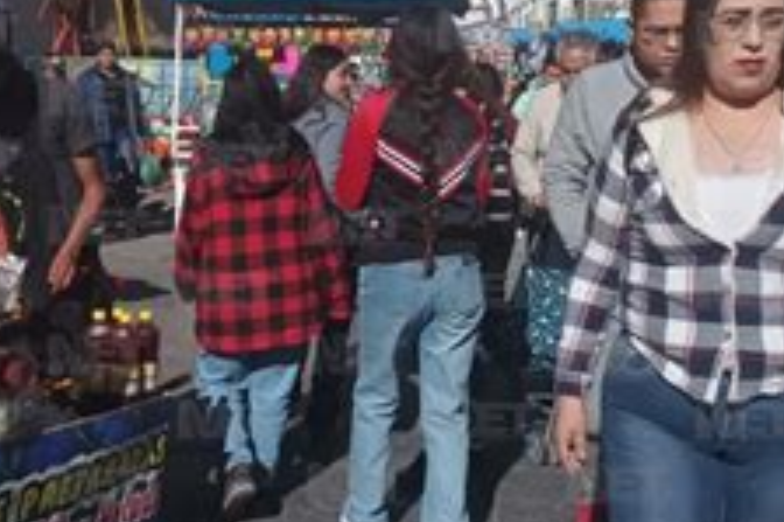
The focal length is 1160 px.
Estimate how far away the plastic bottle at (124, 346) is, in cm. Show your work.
Opposite edges: (127, 305), (126, 399)
Actual span ≈ 30.5 cm
Span in pixels = √((127 - 126)² + (399 - 305)²) = 94 px
Distance from the camera = focal length · actual span / span in pixels = 1160 · 30.5 / 94 = 376.4 cm
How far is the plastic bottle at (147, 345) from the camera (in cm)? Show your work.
Opposite edges: (147, 309), (147, 391)
Actual span ≈ 27.3 cm
Span in pixels = 391 - 309 = 82 px
Distance from the camera = focal length · actual span / span in pixels = 1160 · 27.3 / 82 = 386.2 cm
